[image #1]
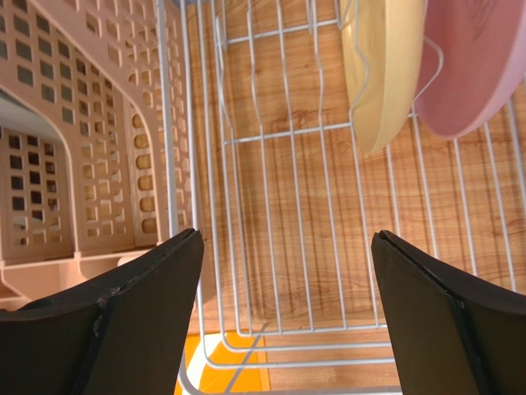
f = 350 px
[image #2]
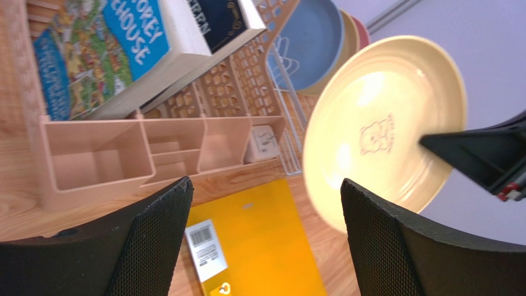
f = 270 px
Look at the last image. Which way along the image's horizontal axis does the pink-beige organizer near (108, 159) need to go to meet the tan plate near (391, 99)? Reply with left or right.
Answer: Right
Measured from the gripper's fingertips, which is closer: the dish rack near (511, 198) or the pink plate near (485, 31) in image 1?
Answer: The pink plate
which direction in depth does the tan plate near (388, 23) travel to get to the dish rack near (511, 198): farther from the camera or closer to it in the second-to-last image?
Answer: Farther
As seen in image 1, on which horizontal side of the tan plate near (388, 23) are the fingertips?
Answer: Left
